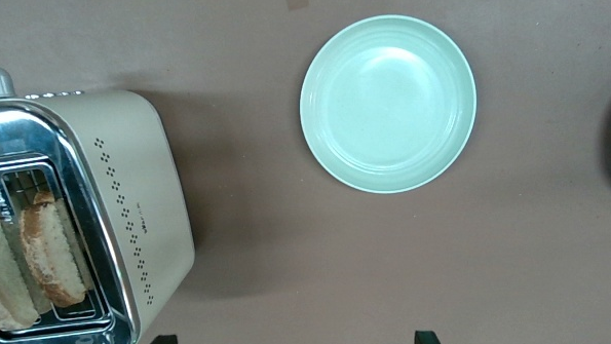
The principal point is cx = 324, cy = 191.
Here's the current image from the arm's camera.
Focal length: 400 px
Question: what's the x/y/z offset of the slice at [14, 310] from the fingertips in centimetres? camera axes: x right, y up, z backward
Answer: -24.9, -3.8, -16.5

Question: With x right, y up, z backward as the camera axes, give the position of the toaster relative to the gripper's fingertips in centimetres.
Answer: -18.6, 9.7, -17.2

